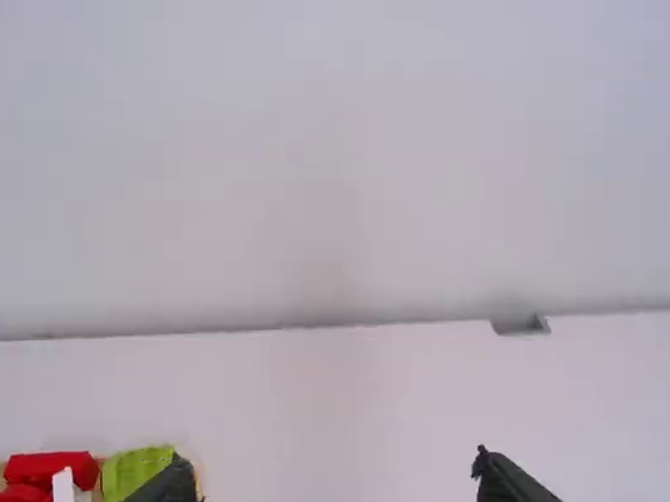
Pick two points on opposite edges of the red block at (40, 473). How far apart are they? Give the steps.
True size ~ 7.5 cm
Endpoints: (3, 475), (99, 470)
Size in the image = sqrt((99 - 3)**2 + (475 - 470)**2) = 96 px
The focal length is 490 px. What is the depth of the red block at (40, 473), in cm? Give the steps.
Depth = focal length * true size / size in the image = 490 * 7.5 / 96 = 38.3 cm
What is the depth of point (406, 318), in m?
0.618
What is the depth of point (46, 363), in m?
0.539
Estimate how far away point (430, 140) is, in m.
0.478
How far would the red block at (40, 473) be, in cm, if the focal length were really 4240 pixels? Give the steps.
Depth = focal length * true size / size in the image = 4240 * 7.5 / 96 = 331.2 cm
